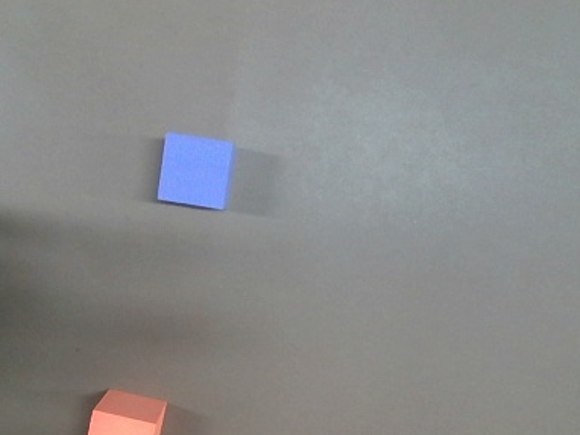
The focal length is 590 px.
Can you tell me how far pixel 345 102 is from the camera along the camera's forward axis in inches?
22.84

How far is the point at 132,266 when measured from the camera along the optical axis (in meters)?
0.582

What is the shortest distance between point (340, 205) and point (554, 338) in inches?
10.15

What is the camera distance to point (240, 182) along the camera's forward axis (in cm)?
58.1

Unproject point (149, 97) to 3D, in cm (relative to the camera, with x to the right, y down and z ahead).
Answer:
(-13.7, -11.6, 57.3)

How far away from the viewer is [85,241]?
0.578 meters

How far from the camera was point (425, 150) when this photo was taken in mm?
586

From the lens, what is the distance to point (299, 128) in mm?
580

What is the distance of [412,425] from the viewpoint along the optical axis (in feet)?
1.976

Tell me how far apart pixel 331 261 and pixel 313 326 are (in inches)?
2.72

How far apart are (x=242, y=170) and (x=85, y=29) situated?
0.202 metres

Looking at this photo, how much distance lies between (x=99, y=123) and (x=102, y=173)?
4.9 centimetres

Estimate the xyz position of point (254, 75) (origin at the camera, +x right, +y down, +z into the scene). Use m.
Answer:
(-0.035, -0.136, 0.575)

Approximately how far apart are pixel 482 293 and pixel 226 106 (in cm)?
31.4

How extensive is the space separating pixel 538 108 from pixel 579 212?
11.1 centimetres

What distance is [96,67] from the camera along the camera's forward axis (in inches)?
22.40

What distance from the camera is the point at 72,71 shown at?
0.568 metres

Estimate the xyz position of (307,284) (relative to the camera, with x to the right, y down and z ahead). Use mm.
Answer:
(17, 68, 590)
